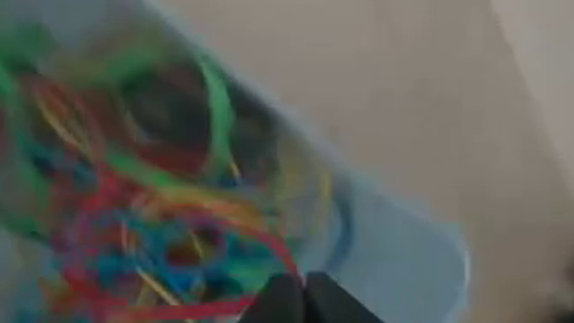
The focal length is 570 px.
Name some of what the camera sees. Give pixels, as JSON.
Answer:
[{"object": "red rubber band strand", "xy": [281, 260]}]

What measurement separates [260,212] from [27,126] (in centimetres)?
10.5

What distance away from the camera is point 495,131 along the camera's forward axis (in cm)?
28.8

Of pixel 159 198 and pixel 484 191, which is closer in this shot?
pixel 159 198

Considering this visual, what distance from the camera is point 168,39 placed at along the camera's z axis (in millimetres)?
236

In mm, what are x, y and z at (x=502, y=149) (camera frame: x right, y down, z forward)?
(104, -6, 290)

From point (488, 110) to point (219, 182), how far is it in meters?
0.134

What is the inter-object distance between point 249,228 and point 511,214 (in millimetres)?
136

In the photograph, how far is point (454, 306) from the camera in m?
0.204

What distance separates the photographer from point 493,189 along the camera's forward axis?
29.2 cm

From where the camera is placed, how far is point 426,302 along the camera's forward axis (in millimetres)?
213

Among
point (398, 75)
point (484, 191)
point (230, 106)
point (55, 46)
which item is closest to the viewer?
point (55, 46)

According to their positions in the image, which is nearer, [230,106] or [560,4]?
[230,106]

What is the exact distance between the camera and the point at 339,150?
10.49 inches

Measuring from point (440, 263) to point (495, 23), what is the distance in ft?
0.421

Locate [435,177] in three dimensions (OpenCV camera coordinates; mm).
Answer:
(70, 8, 282)

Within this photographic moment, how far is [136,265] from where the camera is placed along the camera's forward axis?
0.243 metres

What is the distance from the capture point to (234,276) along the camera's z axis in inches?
10.06
